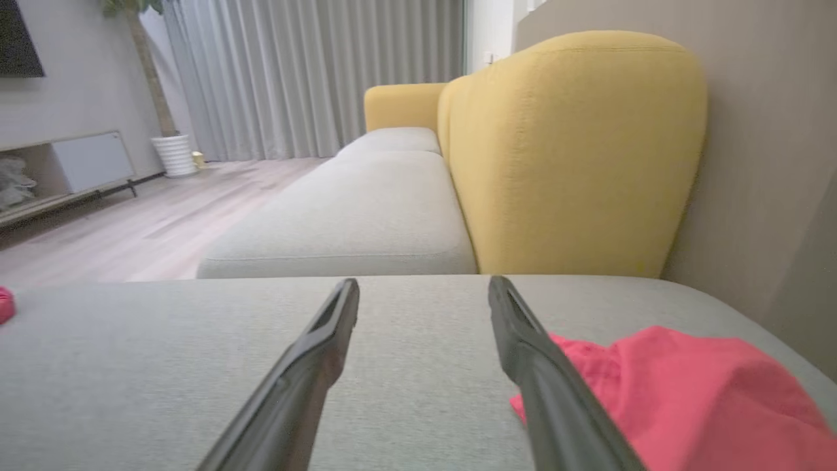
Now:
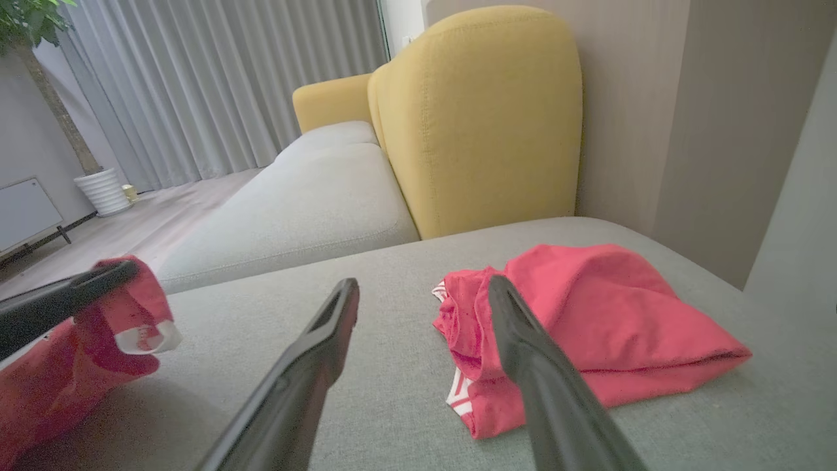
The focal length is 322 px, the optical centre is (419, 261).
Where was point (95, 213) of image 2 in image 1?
[164, 173]
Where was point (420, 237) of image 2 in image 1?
[478, 266]
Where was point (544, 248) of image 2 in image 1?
[664, 333]
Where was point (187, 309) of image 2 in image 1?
[228, 305]
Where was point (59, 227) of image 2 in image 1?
[129, 180]
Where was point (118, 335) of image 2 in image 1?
moved
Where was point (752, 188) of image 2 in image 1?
out of view
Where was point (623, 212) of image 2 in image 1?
[729, 287]
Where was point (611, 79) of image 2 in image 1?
[745, 133]
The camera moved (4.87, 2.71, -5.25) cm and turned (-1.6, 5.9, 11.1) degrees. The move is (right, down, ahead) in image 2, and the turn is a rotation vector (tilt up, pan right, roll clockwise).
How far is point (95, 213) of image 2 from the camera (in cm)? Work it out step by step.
Match in image 1: (164, 173)
Lens distortion: too large to triangulate
Estimated depth ≈ 284.6 cm
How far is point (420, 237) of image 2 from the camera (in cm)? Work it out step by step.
Match in image 1: (478, 266)
Lens distortion: small
Without the rotation = (478, 266) rotated by (1.6, -5.9, -11.1) degrees = (443, 249)
Shift in x = 443 - 420 = 23 px
Pixels from centre = 443 - 419 = 24 px
Depth = (focal length * move right - pixels from centre * move ahead) / shift = (322 * 4.87 - 24 * (-5.25)) / 23 = (1568.14 - (-126)) / 23 = 1694.14 / 23 = 73.7 cm
